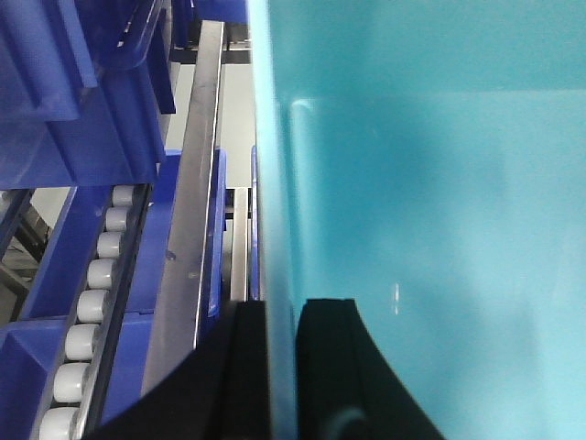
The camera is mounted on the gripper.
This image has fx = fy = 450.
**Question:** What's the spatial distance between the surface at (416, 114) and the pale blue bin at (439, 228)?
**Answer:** It comes to 5.9 cm.

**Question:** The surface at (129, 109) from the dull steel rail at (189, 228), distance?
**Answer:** roughly 13.5 cm

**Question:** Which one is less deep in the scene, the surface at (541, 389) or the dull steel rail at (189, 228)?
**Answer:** Closer: the surface at (541, 389)

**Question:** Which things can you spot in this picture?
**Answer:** A light blue bin, dark gripper fingers, metal rails, white rollers and darker blue plastic containers.

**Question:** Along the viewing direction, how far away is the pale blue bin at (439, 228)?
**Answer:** 20.1 cm or so.

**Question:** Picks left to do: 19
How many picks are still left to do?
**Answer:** 19 picks

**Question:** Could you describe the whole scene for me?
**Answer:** The camera looks down on a light blue plastic bin that fills the right side of the view, with dark gripper fingers at its near wall. To the left are a metal rail, a row of white rollers and some darker blue plastic containers.

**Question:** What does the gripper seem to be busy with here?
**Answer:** Reaching into a light blue bin

